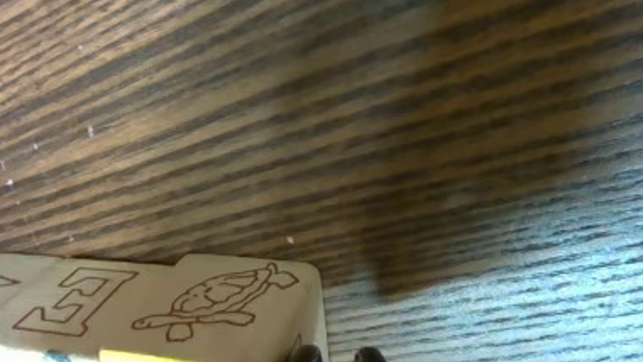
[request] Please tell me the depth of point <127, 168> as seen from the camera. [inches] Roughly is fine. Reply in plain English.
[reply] From where the picture was taken, point <127, 168> is about 4 inches away.
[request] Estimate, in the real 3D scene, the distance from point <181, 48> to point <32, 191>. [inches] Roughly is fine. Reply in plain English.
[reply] The Euclidean distance from point <181, 48> to point <32, 191> measures 2 inches.
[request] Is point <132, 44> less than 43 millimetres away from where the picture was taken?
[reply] No
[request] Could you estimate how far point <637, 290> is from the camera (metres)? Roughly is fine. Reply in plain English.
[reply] Point <637, 290> appears at a camera distance of 0.09 metres.
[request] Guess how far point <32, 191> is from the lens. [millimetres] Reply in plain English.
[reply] From where the picture was taken, point <32, 191> is about 122 millimetres away.
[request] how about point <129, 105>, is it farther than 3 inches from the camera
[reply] Yes
